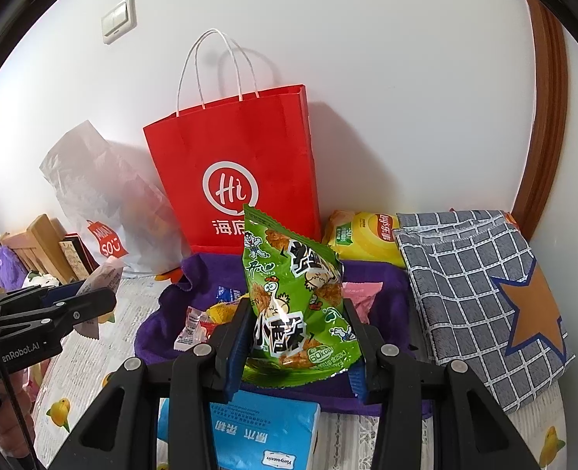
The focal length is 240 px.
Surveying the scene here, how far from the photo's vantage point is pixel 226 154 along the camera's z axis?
0.929 feet

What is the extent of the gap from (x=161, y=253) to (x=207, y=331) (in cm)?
21.1

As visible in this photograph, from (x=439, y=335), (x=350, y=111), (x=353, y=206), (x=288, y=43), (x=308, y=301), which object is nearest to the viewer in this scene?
(x=308, y=301)

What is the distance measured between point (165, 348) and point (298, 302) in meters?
0.29

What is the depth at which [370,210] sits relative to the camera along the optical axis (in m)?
0.43

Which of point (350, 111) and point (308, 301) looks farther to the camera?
point (350, 111)

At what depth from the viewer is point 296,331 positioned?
87 mm

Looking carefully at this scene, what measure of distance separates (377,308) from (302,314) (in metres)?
0.24

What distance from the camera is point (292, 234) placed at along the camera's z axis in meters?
0.11

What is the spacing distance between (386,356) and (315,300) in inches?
1.40

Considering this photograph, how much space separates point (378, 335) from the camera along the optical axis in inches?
3.33

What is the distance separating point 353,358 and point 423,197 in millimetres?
409

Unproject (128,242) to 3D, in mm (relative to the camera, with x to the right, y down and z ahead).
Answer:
(-279, 10, 350)

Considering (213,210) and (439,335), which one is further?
(213,210)

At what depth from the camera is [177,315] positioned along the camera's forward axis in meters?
0.31

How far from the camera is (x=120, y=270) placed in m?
0.14

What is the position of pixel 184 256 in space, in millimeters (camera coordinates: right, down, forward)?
(-200, 40, 427)

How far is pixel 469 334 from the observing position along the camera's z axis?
21.5 cm

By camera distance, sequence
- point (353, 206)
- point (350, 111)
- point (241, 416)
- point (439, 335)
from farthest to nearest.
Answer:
1. point (353, 206)
2. point (350, 111)
3. point (439, 335)
4. point (241, 416)

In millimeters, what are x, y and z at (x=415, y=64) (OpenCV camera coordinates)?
(189, -263, 257)

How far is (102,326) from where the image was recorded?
32.3 centimetres

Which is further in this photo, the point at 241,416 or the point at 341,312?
the point at 241,416

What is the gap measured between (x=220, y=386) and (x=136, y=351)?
0.961ft
